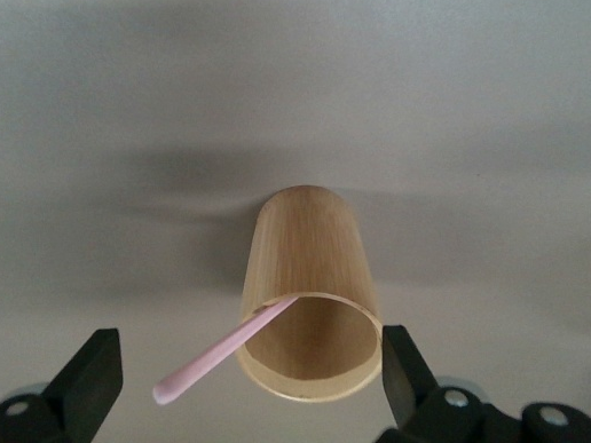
TCP to the wooden cup seen at 293,236 along tool axis (centimeters): 10.8
side shift to align with the wooden cup seen at 293,236 (centimeters; use signs: + is left): -1.9
measured fingertip distance to the pink stick seen at 176,382 (centimeters): 3.1
